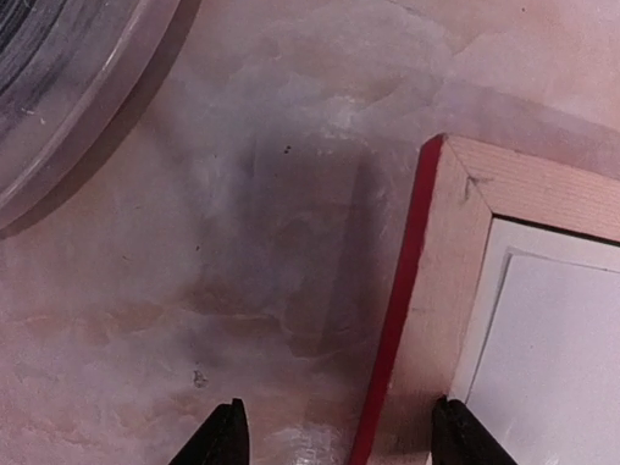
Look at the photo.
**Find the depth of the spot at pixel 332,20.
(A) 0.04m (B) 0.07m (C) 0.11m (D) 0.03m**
C

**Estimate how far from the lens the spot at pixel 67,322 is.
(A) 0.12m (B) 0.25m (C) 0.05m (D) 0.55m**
A

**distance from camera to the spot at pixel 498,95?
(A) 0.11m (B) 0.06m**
A

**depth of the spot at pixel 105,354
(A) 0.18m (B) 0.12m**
B

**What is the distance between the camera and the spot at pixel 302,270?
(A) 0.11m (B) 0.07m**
A

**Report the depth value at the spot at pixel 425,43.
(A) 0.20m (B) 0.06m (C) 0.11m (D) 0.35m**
C

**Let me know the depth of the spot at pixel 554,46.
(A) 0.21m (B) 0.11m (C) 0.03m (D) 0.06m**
B

